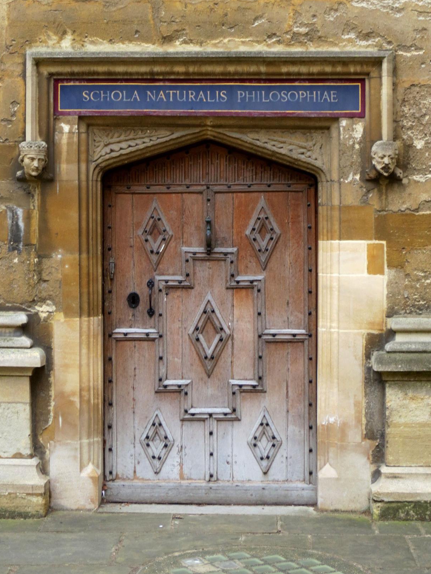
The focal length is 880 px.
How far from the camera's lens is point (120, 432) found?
6411mm

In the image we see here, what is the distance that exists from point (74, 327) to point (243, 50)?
2.23 metres

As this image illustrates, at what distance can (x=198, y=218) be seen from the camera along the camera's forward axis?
6.32 m

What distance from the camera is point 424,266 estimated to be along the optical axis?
6020 mm

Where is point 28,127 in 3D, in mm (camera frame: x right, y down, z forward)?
(-1278, -1089, 5924)

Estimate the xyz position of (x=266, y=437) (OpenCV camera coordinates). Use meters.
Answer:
(0.37, 1.09, 6.39)

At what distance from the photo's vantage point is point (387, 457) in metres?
6.01

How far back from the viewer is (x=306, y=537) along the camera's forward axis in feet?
18.5

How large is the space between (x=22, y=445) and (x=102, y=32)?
9.50 feet

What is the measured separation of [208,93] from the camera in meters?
6.05

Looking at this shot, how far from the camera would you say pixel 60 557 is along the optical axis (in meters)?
5.24

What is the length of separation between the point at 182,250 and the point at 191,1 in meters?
1.73

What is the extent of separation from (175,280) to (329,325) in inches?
45.0

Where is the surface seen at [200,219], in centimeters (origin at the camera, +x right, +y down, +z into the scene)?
(-11, -49, 632)

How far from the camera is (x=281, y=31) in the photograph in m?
5.95

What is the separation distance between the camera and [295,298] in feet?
20.8

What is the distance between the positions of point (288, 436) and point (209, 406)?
61cm

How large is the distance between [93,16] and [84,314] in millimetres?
2066
